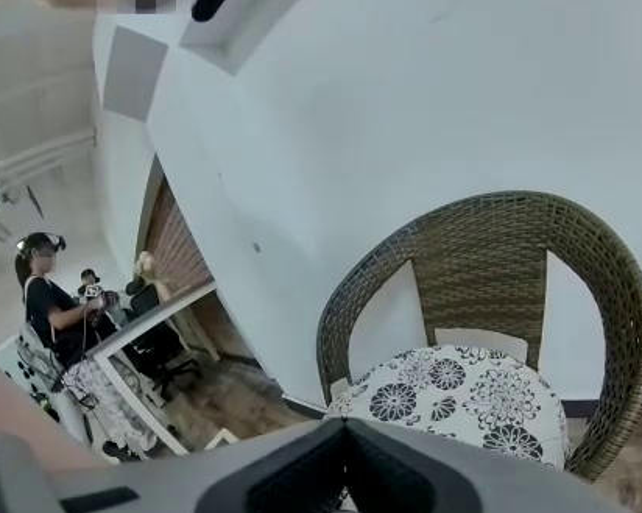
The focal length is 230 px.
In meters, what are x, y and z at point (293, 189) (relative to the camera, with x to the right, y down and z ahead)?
(-0.084, -0.205, 0.727)

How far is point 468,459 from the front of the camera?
0.165 feet

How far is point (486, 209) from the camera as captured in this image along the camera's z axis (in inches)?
14.55

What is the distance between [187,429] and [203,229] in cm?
130.7

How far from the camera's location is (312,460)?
67mm

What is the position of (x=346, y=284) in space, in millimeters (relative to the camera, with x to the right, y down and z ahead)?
(60, 64, 543)

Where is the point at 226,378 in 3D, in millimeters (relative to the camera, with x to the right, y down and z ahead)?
(-761, 918, 1626)

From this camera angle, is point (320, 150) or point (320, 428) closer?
point (320, 428)

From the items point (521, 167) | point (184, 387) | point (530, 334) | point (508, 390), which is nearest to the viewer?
point (508, 390)

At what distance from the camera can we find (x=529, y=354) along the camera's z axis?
0.299 metres

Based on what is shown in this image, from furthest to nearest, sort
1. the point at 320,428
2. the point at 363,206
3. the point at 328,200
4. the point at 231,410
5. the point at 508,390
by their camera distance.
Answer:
the point at 231,410
the point at 328,200
the point at 363,206
the point at 508,390
the point at 320,428

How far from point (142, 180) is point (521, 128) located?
5.679ft

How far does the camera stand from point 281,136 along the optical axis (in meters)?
0.684

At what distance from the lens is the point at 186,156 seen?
71.0cm

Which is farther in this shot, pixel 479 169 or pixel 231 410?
pixel 231 410

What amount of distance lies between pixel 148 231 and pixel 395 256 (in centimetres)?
226.3

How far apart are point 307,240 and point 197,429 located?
1.369 meters

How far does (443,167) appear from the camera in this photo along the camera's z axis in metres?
0.447

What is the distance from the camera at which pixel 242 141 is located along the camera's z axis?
68.5 centimetres

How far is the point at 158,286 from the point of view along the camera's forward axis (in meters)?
1.170

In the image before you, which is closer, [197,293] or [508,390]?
[508,390]

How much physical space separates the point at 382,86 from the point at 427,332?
0.558m

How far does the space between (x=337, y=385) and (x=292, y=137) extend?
66.1 cm
